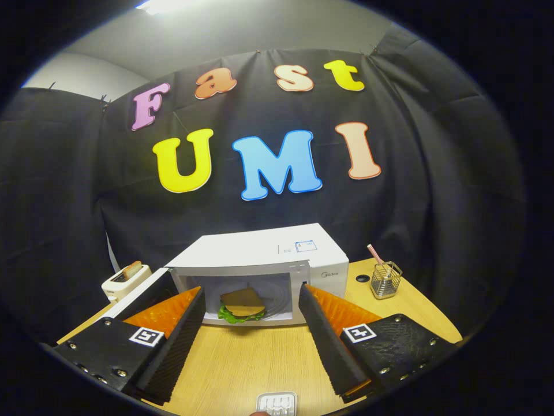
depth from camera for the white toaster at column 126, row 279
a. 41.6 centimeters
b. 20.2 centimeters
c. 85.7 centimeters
a. 41.6 centimeters

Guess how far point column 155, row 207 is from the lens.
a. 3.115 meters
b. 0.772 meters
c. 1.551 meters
b. 0.772 meters

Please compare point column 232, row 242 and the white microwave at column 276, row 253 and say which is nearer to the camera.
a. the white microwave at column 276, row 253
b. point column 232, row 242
a. the white microwave at column 276, row 253

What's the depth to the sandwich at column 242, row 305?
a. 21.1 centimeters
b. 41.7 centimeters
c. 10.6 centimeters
b. 41.7 centimeters

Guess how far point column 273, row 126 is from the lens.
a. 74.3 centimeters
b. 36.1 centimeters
a. 74.3 centimeters

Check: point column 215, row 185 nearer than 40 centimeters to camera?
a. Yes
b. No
b. No

